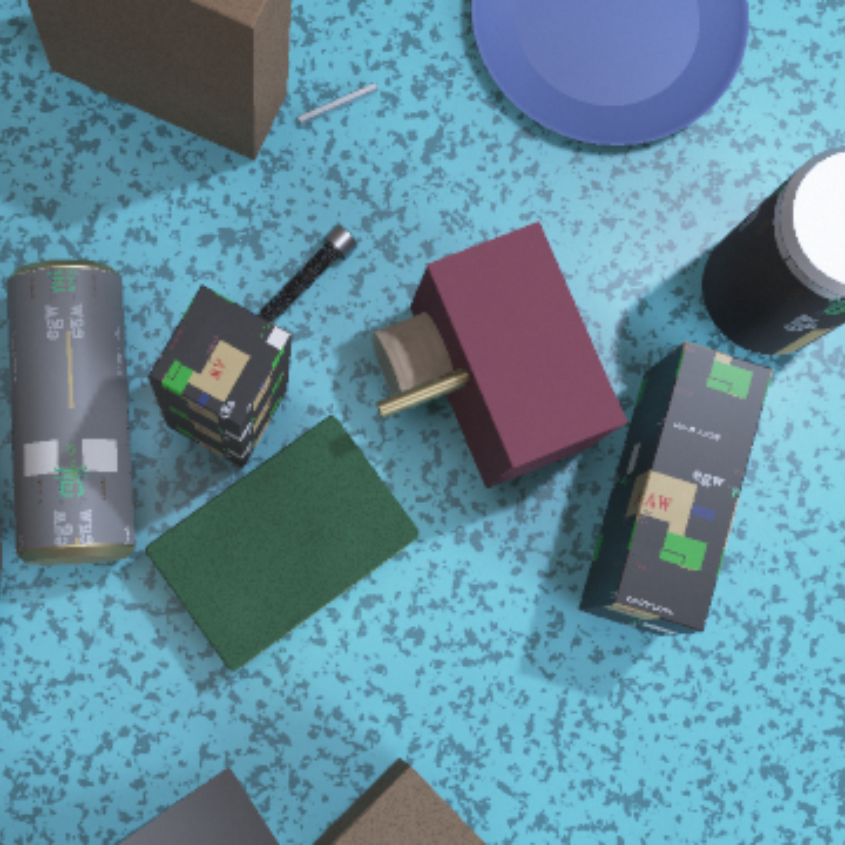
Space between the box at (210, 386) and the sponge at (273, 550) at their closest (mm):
6
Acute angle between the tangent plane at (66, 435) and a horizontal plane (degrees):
3
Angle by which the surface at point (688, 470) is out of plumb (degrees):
90
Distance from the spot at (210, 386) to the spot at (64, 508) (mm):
107
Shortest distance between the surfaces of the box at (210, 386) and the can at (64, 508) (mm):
16
